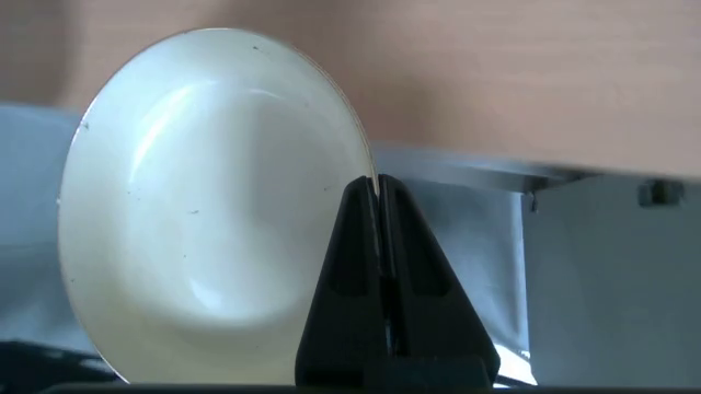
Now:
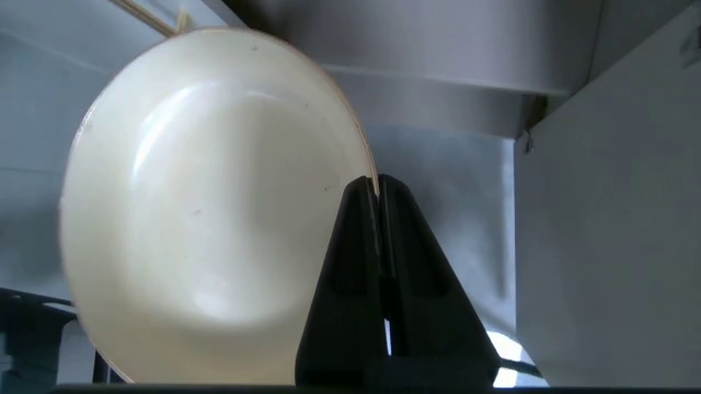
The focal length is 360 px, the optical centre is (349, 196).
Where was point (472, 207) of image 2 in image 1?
[487, 249]
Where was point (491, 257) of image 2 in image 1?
[506, 296]
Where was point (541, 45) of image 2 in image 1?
hidden
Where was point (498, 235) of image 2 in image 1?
[512, 275]
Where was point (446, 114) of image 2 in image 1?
[459, 170]
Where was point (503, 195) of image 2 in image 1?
[515, 238]
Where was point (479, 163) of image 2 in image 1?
[491, 209]
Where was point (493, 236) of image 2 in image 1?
[507, 276]
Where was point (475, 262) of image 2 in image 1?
[492, 300]
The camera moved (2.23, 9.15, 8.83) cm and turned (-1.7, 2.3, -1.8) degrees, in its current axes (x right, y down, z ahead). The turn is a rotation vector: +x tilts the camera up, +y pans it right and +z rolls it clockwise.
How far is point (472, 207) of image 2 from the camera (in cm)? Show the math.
In image 1: (487, 249)
Lens distortion: small
Without the rotation = (487, 249) rotated by (1.7, -2.3, 1.8) degrees = (469, 241)
Shift in y = 241 − 207 = 34 px
Pixels from centre = 241 − 196 = 45 px
Depth = (focal length × move down − pixels from centre × move ahead) / shift = (360 × 9.15 − 45 × 8.83) / 34 = (3294 − 397.35) / 34 = 2896.65 / 34 = 85.2 cm
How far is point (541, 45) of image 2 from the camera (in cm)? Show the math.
In image 1: hidden, so can't triangulate
Depth ≈ 42.8 cm
